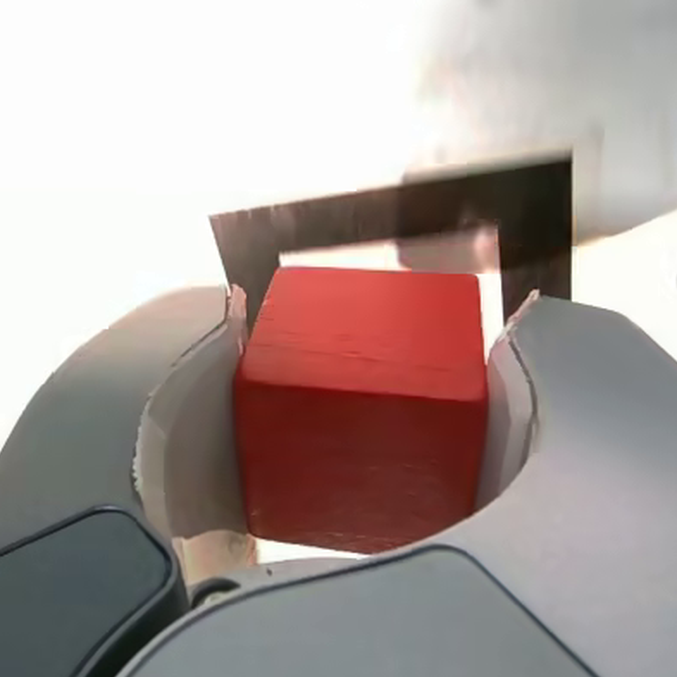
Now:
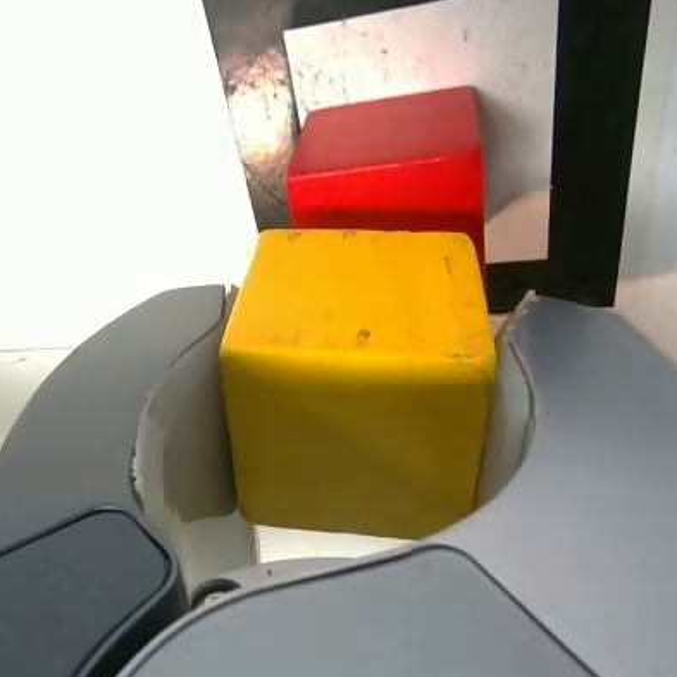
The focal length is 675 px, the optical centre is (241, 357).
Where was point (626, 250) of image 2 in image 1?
hidden
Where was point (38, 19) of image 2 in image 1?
[77, 239]
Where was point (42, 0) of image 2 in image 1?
[80, 227]
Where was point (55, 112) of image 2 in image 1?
[90, 304]
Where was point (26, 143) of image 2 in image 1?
[66, 326]
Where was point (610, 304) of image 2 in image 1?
hidden
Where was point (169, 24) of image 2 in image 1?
[181, 246]
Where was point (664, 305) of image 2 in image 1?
hidden
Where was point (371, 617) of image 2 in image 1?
on the gripper
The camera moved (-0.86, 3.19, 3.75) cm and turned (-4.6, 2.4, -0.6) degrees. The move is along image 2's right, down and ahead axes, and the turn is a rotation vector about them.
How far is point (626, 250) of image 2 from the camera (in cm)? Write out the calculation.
Same point in image 1: hidden, so can't triangulate
Depth ~ 17.8 cm
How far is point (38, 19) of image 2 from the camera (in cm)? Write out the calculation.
Same point in image 1: (77, 239)
Lens distortion: small
With the camera's turn undone = (77, 239) rotated by (4.6, -2.4, 0.6) degrees = (45, 179)
Parallax in y = 179 - 19 = 160 px
Pixels from centre = 179 - 357 = -178 px
Depth = (focal length * move down - pixels from centre * move ahead) / parallax = (675 * 3.19 - (-178) * 3.75) / 160 = (2153.25 - (-667.5)) / 160 = 2820.75 / 160 = 17.6 cm
